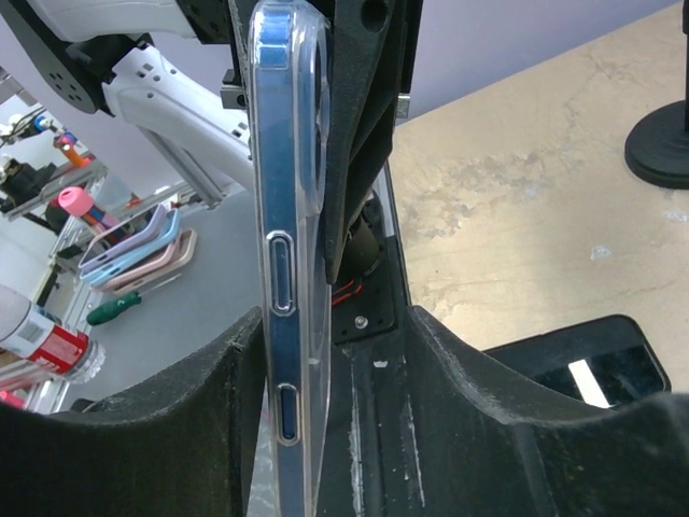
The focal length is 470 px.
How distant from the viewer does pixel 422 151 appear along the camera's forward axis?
632 millimetres

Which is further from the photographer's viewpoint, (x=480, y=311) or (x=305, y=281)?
(x=480, y=311)

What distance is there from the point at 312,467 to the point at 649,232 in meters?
0.400

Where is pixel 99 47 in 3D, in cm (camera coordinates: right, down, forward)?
(-22.0, -18.9, 41.7)

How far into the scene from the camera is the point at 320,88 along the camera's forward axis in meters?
0.106

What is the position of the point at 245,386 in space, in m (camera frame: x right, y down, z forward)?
(-0.023, 0.030, 0.110)

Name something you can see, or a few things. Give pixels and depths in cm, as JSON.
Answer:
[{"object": "phone", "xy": [281, 238], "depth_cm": 10.3}]

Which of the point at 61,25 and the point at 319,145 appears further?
the point at 61,25

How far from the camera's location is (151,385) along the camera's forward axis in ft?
0.280

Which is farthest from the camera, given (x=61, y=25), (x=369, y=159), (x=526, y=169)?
(x=526, y=169)

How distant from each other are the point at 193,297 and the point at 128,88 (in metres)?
0.310

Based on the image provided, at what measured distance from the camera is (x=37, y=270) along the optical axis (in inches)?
109.05

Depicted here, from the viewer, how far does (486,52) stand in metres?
0.645

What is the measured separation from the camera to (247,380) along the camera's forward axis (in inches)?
4.32

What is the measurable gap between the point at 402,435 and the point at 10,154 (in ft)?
4.858

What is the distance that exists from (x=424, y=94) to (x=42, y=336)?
0.612 meters

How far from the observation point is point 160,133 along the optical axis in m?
0.463

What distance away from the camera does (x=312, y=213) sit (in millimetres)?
106
